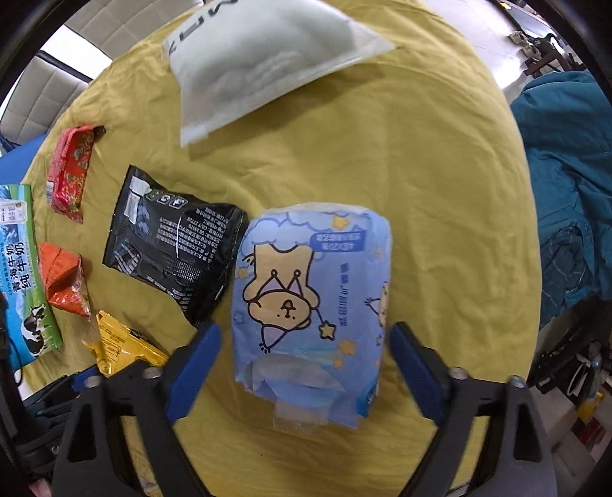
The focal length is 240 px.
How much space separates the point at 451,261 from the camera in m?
0.111

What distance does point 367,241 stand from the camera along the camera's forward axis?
9.3cm

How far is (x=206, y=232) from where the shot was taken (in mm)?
121

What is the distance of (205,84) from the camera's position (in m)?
0.084

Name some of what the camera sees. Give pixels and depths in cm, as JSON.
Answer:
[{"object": "cartoon bear", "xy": [312, 290], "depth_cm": 9.7}, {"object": "black bag", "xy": [172, 244], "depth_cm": 12.3}]

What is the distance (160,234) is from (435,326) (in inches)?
6.84

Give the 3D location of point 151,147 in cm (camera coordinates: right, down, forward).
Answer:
(-11.0, -8.0, 12.8)

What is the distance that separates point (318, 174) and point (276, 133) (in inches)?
1.32

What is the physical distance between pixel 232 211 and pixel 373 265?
0.078 metres

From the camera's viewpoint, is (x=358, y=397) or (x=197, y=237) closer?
(x=358, y=397)

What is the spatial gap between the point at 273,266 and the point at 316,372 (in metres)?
0.051

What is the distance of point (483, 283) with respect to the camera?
11.0 cm

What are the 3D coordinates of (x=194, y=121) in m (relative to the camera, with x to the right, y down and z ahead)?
(-0.060, -0.075, 0.102)

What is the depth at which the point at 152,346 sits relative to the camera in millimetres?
144

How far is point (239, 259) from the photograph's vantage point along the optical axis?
10.8 centimetres

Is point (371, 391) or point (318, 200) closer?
point (371, 391)

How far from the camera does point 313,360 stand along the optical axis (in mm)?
97
